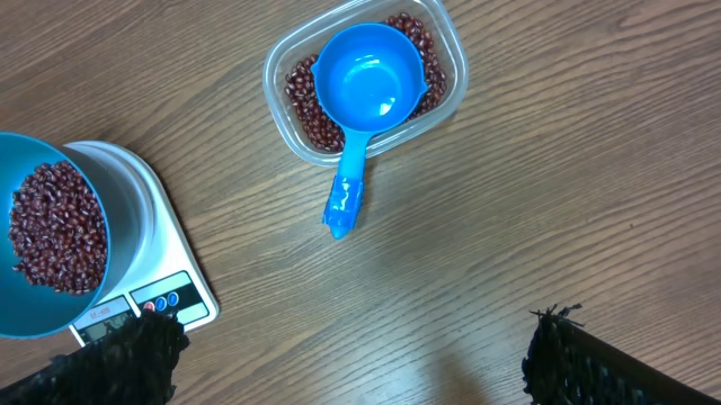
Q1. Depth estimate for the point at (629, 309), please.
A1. 367 mm.

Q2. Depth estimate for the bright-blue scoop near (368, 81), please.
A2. 327 mm.

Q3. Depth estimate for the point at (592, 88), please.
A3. 351 mm.

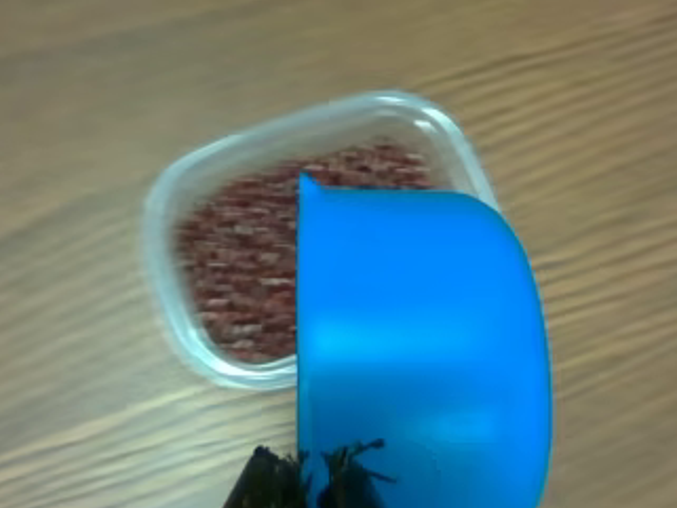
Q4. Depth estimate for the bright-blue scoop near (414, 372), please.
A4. 114 mm.

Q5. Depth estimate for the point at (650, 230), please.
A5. 408 mm.

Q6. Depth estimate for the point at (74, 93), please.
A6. 390 mm.

